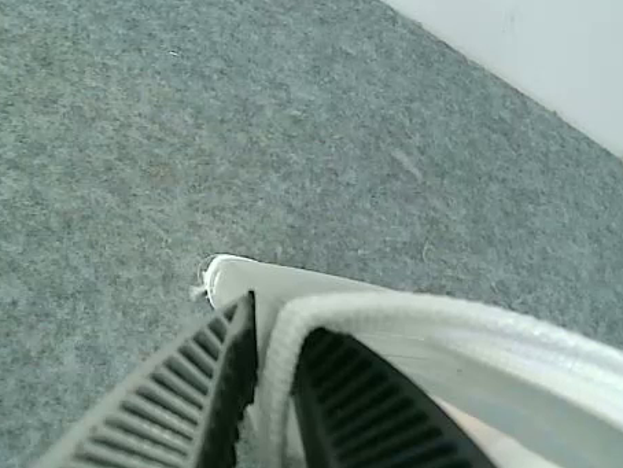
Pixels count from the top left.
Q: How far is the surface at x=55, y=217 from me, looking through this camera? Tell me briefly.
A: Maybe 281 mm.
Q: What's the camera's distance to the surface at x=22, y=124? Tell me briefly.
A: Approximately 302 mm.
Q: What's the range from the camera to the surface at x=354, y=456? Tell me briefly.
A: 93 mm.
